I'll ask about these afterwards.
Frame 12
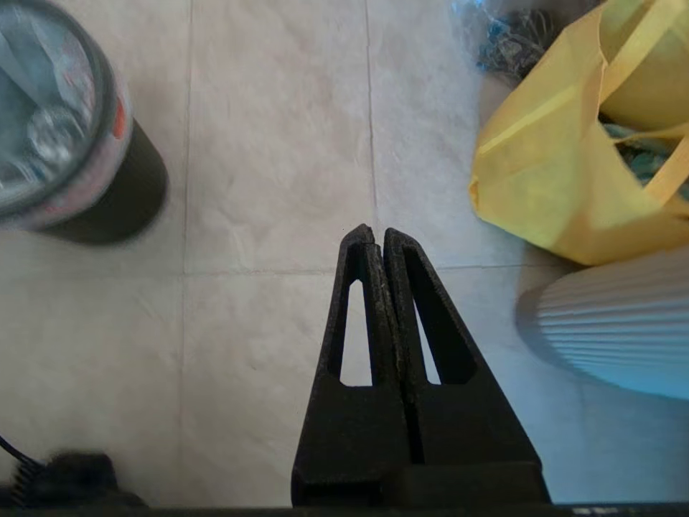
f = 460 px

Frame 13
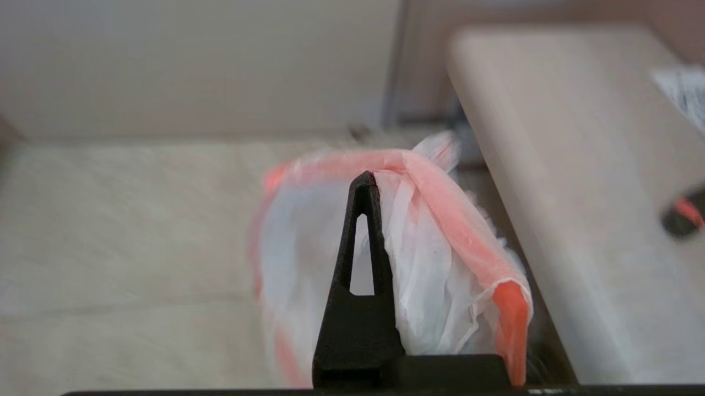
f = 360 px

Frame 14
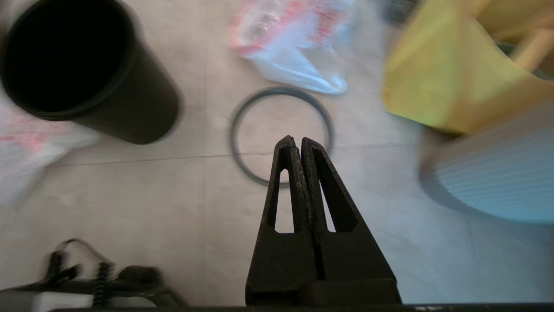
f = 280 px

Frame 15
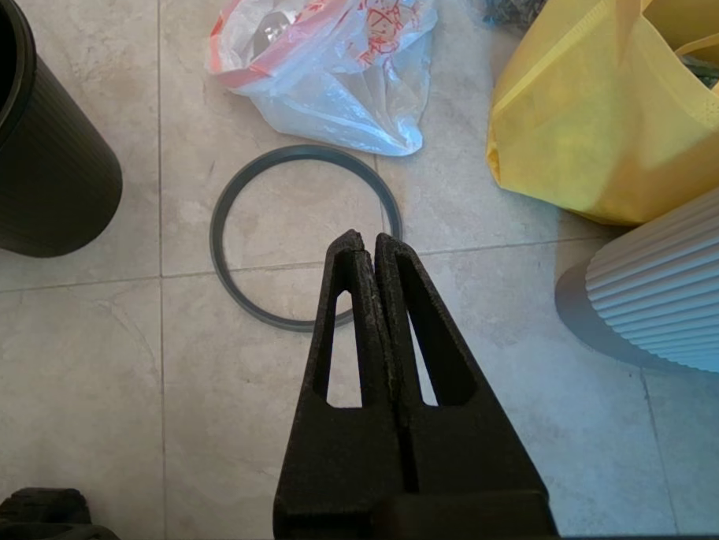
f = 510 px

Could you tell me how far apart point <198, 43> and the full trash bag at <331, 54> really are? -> 26.8 cm
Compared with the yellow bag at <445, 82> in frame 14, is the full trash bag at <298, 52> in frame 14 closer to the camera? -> nope
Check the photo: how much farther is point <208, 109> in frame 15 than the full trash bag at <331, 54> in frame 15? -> 13.3 cm
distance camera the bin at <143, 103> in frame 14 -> 54.3 cm
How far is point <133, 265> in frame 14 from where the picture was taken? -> 64.4 cm
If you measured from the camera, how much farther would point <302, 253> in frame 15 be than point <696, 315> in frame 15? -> 24.7 cm
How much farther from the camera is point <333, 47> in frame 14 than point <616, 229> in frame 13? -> 29.7 cm
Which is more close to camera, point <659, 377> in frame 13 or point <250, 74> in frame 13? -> point <659, 377> in frame 13
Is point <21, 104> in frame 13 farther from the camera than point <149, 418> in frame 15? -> yep
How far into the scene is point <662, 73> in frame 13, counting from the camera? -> 58.3 cm
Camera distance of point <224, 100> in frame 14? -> 71.9 cm
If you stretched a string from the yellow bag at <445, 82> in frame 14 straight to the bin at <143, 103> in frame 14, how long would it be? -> 58.6 cm
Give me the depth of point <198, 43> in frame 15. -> 72.5 cm
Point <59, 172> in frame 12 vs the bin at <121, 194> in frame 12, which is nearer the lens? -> point <59, 172> in frame 12
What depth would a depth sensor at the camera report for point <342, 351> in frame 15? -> 64.6 cm
